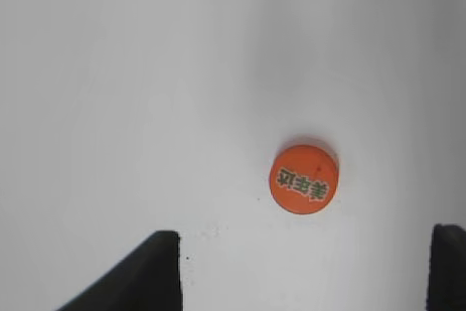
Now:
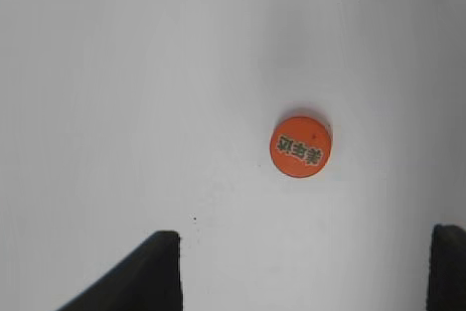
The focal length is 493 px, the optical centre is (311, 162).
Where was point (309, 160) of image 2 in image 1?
[313, 195]
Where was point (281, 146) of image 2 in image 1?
[281, 180]
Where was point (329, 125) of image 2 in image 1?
[336, 154]
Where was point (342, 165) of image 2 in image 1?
[350, 199]
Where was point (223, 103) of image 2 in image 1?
[217, 132]
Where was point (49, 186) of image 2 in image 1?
[29, 224]
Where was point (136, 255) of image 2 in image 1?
on the gripper
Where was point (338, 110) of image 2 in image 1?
[345, 138]
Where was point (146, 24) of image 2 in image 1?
[130, 47]
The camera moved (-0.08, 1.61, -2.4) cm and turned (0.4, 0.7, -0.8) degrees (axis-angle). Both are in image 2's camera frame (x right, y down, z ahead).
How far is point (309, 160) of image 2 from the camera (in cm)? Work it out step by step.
In image 1: (313, 195)
Lens distortion: small
Corrected for the turn = (313, 195) rotated by (-0.4, -0.7, 0.8) degrees = (306, 198)
Shift in y = 198 - 160 = 38 px
Pixels from centre = 198 - 162 = 36 px
Depth = (focal length · move down - pixels from centre · move ahead) / shift = (493 · 1.61 - 36 · (-2.4)) / 38 = (793.73 - (-86.4)) / 38 = 880.13 / 38 = 23.2 cm
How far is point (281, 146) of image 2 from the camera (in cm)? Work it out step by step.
In image 1: (281, 180)
Lens distortion: small
Corrected for the turn = (281, 180) rotated by (-0.4, -0.7, 0.8) degrees = (275, 183)
Shift in y = 183 - 146 = 37 px
Pixels from centre = 183 - 162 = 21 px
Depth = (focal length · move down - pixels from centre · move ahead) / shift = (493 · 1.61 - 21 · (-2.4)) / 37 = (793.73 - (-50.4)) / 37 = 844.13 / 37 = 22.8 cm
